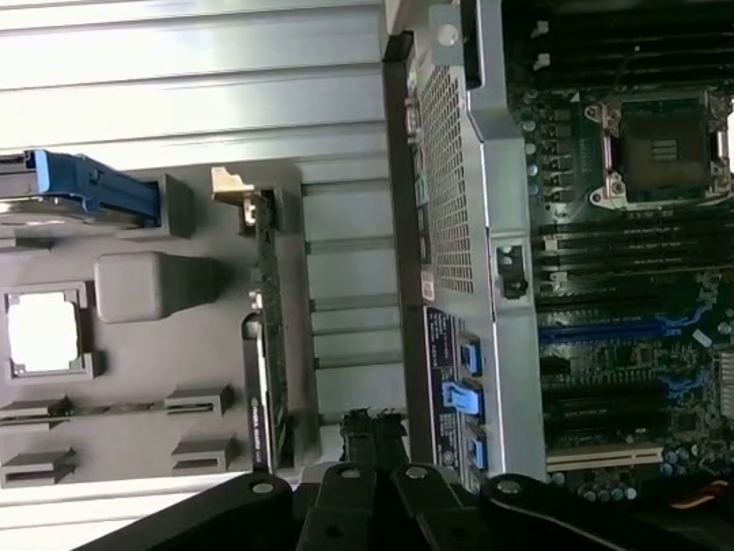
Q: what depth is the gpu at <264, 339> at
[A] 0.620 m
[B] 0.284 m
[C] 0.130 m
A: B
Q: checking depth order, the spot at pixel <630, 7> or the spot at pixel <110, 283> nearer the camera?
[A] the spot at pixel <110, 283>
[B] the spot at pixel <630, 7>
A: A
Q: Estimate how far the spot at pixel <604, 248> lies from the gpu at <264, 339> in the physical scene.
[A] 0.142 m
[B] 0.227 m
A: B
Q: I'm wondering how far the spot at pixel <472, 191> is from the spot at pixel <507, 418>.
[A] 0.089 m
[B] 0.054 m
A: A
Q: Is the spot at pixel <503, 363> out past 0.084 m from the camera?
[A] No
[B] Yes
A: B
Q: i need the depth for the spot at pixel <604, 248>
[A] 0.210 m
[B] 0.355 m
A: B
